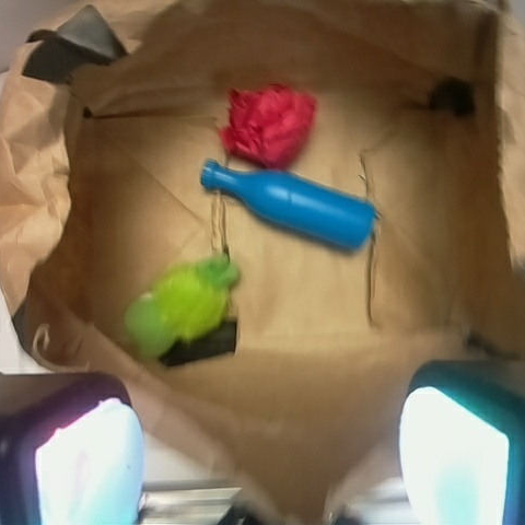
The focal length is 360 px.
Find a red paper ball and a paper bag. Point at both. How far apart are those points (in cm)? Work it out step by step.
Red paper ball: pixel (270, 124), depth ≈ 20.9 cm
Paper bag: pixel (26, 196), depth ≈ 13.9 cm
Difference in the image plane ≈ 11.4 cm
Depth difference = 20.9 - 13.9 = 7.0 cm
Straight-line distance = √(difference in the image plane² + depth difference²) = √(11.4² + 7.0²) = 13.4 cm
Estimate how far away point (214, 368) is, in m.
0.225
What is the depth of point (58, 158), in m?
0.143
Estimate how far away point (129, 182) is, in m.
0.245
